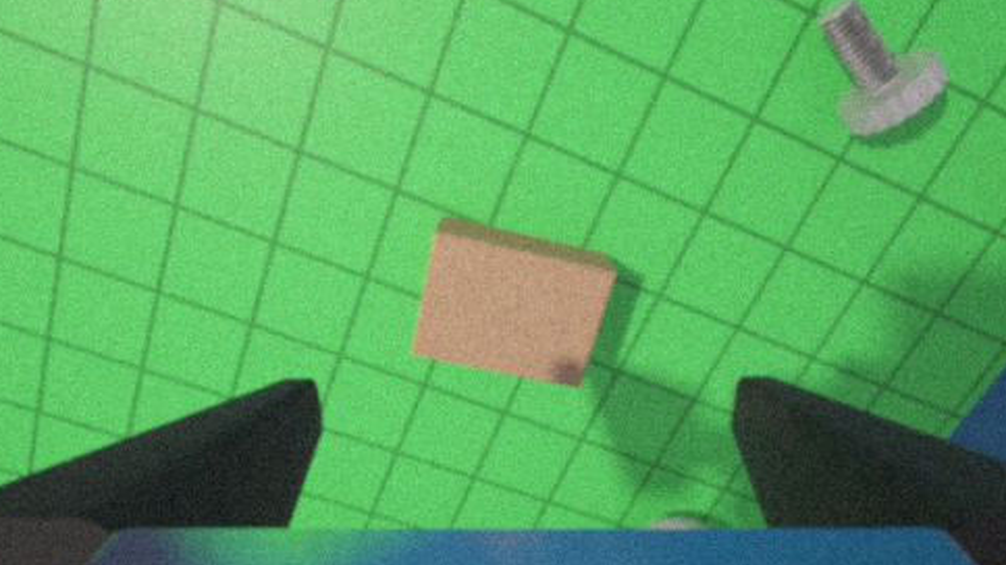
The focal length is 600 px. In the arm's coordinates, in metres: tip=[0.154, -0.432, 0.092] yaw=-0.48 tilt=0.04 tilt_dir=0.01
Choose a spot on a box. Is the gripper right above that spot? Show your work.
Box: at (512, 302)
Where the gripper would land: (515, 258)
Error right in the picture: about -0.001 m
Error up in the picture: about -0.015 m
Picture right, in the arm's axes = (cos(yaw), sin(yaw)) = (cos(-0.48), sin(-0.48)) = (0.887, -0.462)
Picture up, in the arm's axes = (-sin(yaw), cos(yaw)) = (0.462, 0.887)
Move = error right * picture right + error up * picture up = -0.001 * (0.887, -0.462) + (-0.015) * (0.462, 0.887) = (-0.008, -0.013) m
Goal = tip + move = (0.154, -0.432) + (-0.008, -0.013) = (0.146, -0.445) m
Distance to move = sqrt((-0.008)^2 + (-0.013)^2) = 0.015 m
Lined up (within 0.02 m)? 0.015 < 0.02, so yes
